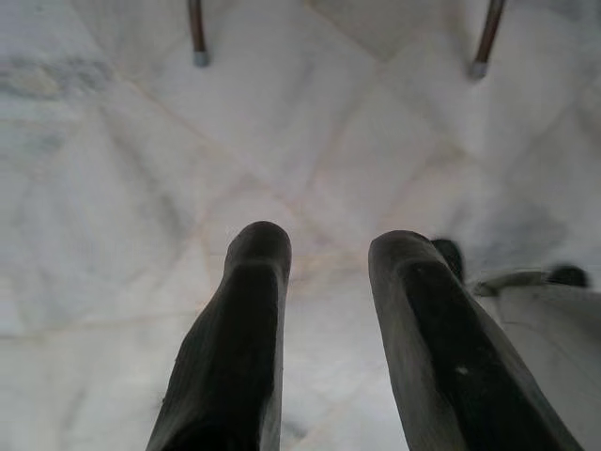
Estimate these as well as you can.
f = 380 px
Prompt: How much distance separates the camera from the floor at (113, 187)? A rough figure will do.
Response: 68 centimeters

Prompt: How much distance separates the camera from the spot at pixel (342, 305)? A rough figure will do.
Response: 64 centimeters

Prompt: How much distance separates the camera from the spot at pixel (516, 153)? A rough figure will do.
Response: 61 centimeters

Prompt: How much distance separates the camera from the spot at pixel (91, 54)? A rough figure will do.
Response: 68 centimeters

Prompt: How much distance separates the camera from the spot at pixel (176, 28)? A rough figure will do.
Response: 66 centimeters

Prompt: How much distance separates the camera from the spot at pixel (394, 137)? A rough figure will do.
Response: 62 centimeters

